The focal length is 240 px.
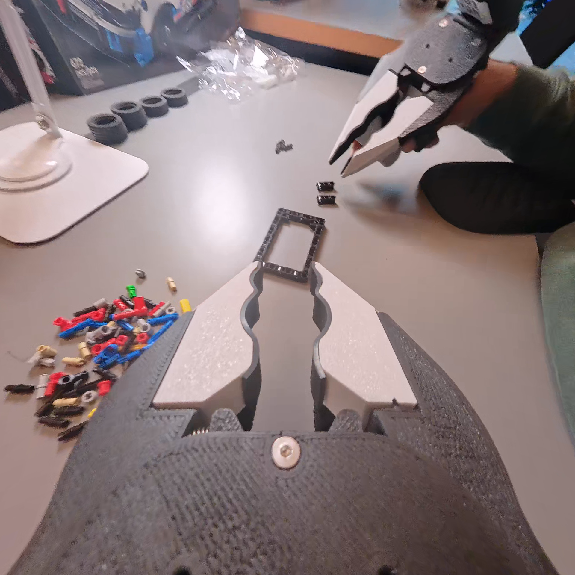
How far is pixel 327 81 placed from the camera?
1.712ft

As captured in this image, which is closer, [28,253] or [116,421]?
[116,421]

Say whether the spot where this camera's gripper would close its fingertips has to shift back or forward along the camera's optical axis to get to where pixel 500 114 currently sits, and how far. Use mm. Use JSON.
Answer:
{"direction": "forward", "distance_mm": 125}

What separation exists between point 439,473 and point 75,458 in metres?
0.076

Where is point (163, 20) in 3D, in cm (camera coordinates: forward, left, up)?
(43.6, 22.4, 48.3)

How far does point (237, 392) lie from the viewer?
6.8 cm

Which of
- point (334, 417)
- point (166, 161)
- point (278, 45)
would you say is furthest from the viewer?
point (278, 45)

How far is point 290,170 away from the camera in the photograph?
0.334 m

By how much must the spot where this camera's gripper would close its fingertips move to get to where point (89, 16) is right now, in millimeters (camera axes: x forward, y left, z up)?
(215, 302, 398)

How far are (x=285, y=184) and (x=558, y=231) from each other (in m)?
0.320

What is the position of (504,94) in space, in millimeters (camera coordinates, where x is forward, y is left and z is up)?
(263, -236, 211)

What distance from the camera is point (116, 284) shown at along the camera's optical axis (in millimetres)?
218

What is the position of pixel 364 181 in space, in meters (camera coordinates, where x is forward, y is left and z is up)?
(0.331, -0.106, 0.146)

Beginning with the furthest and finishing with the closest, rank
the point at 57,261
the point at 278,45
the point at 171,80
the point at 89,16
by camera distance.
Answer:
the point at 278,45, the point at 171,80, the point at 89,16, the point at 57,261

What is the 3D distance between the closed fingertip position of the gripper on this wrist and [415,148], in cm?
23.1

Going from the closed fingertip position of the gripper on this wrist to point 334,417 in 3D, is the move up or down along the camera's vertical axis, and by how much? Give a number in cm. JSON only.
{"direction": "down", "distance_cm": 10.7}

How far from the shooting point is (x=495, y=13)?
198mm

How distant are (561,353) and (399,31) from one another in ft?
2.363

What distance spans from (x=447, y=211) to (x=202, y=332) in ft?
1.059

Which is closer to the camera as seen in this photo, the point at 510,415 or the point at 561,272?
the point at 510,415

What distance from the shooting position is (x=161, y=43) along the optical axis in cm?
45.3

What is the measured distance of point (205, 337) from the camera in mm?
83

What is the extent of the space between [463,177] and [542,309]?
187mm

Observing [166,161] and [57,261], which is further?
[166,161]

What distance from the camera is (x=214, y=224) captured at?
0.268 m

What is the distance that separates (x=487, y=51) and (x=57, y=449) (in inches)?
17.83

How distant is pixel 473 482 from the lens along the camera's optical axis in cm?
4.9
